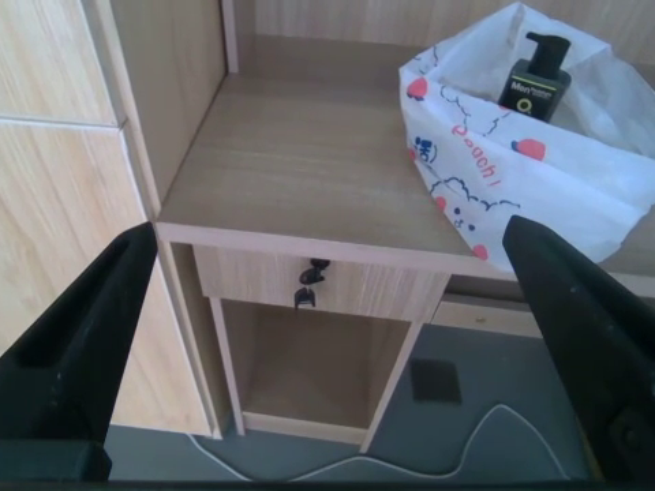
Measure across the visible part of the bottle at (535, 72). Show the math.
True size: about 5.8 cm
Endpoints: (515, 64), (568, 86)
Apparent size = sqrt((568 - 515)^2 + (86 - 64)^2) = 57 px
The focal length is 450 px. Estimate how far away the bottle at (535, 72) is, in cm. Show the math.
Distance from the camera = focal length * true size / apparent size = 450 * 5.8 / 57 = 45.8 cm
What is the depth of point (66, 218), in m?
0.466
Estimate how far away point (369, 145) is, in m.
0.539
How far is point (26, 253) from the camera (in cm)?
51.6
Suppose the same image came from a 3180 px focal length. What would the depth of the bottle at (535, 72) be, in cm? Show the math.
Distance from the camera = focal length * true size / apparent size = 3180 * 5.8 / 57 = 323.6 cm
